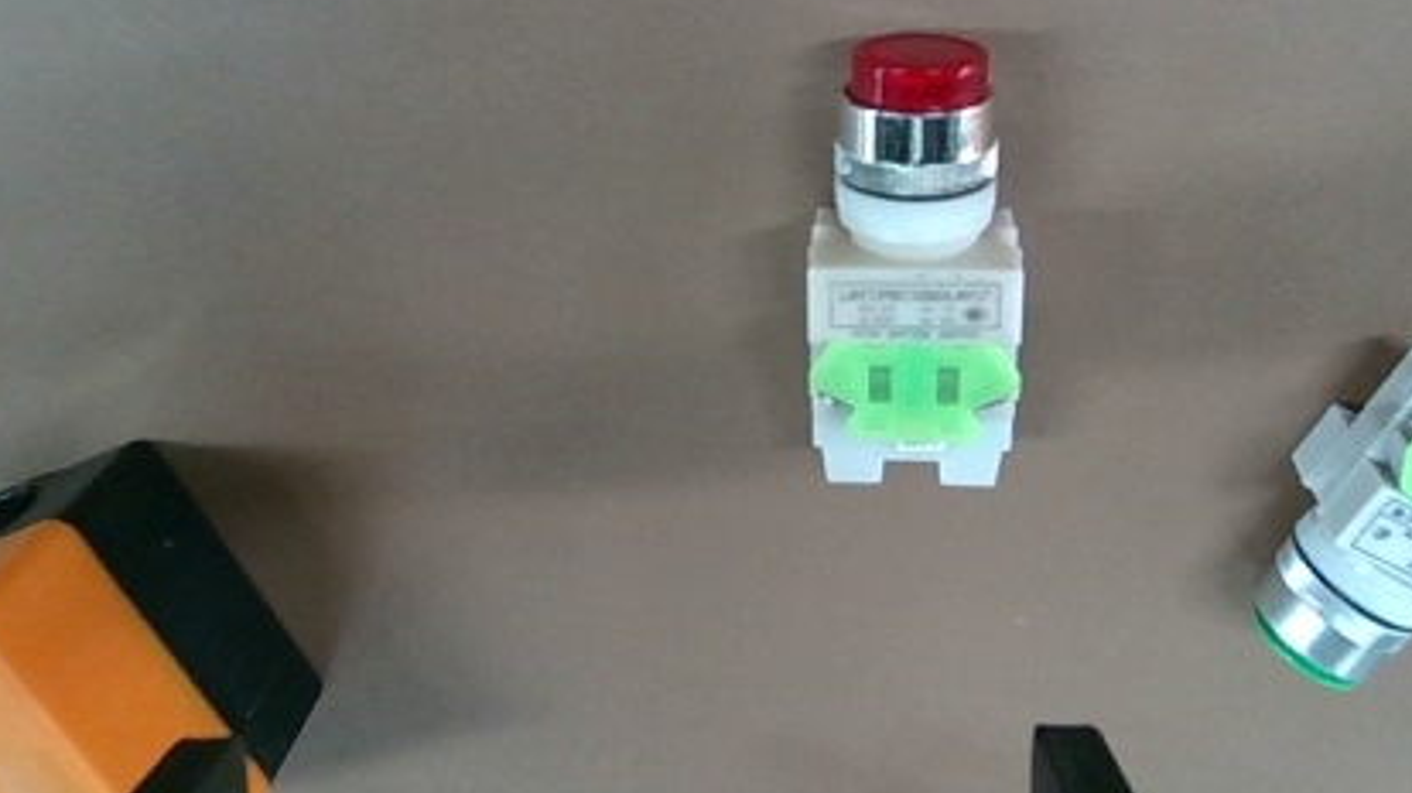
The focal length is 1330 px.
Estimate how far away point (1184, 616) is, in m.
0.278
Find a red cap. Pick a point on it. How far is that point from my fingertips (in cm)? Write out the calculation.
Where the fingertips would meet: pixel (649, 761), depth ≈ 16.4 cm
Red cap: pixel (900, 73), depth ≈ 21.6 cm
Ahead = object depth - fingertip depth = 21.6 - 16.4 = 5.2 cm
Right of the fingertips ≈ 3.8 cm
Down from the fingertips ≈ -9.3 cm
Straight-line distance = sqrt(ahead^2 + right^2 + down^2) = sqrt(5.2^2 + 3.8^2 + (-9.3)^2) = 11.3 cm
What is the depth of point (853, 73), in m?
0.223
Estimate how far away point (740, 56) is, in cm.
24.0
